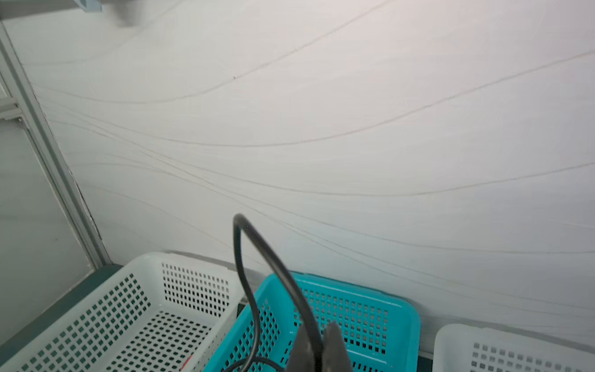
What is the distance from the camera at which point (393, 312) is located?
1.517 feet

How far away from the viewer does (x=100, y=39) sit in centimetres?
49.2

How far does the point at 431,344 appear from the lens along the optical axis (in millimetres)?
498

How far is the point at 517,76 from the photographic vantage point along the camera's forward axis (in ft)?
0.935

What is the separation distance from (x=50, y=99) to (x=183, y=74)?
0.356 metres

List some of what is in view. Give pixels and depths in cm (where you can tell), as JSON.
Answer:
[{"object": "thin black wire", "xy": [235, 236]}, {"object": "turquoise plastic basket", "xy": [357, 314], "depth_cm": 49.5}]

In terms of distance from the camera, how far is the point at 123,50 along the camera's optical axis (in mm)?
481

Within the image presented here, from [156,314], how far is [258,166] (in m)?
0.388

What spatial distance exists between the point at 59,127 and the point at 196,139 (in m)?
0.357

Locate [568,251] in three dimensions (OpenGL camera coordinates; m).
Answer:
(0.326, -0.074, -0.343)

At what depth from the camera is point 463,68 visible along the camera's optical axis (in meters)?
0.301

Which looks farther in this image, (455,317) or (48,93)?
(48,93)

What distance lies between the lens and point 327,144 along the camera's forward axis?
0.409m

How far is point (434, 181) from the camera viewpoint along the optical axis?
0.371 meters

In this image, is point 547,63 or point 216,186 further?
point 216,186

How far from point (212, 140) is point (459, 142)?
360mm

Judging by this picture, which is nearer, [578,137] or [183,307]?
[578,137]

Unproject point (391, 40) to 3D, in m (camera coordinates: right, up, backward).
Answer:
(0.105, 0.150, -0.317)
